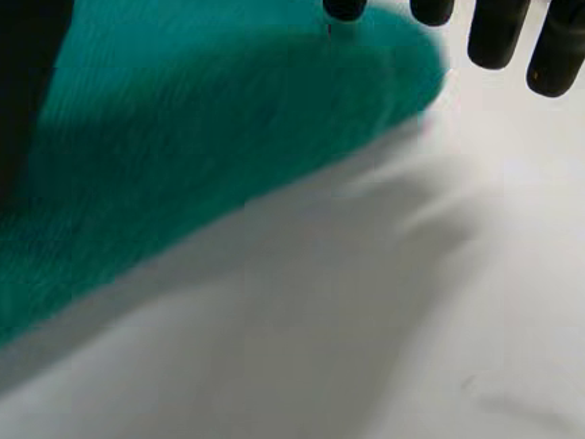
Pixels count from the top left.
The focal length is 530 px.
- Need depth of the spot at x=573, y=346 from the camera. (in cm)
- About 18.5 cm.
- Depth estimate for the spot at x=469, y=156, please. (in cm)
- The spot at x=469, y=156 sits about 25.2 cm away.
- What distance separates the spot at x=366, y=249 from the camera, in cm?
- Estimated at 18.7 cm.
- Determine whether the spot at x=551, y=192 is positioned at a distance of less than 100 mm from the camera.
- no
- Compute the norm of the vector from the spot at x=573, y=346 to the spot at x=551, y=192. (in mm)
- ~96 mm
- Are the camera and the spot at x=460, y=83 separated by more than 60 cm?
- no
